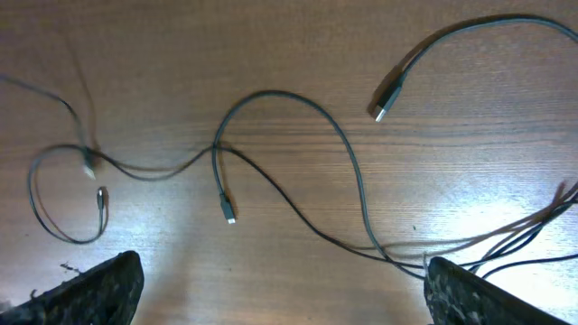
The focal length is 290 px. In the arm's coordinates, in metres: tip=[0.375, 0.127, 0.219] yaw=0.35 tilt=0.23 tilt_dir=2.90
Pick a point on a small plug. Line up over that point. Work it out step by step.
Small plug: pixel (226, 203)
Spot straight below the gripper: (329, 132)
Error right in the image ≈ -0.120 m
Error up in the image ≈ -0.092 m
Image right, in the arm's axes = (cos(yaw), sin(yaw)) = (cos(0.35), sin(0.35)) = (0.939, 0.343)
Image up, in the arm's axes = (-sin(yaw), cos(yaw)) = (-0.343, 0.939)
Move = error right × image right + error up × image up = -0.120 × (0.939, 0.343) + (-0.092) × (-0.343, 0.939) = (-0.081, -0.128) m
Target = tip + move = (0.375, 0.127) + (-0.081, -0.128) = (0.294, -0.001) m
Length of the move = √((-0.081)² + (-0.128)²) = 0.151 m
Lined up before the move (within 0.02 m)? 0.151 ≥ 0.02, so no
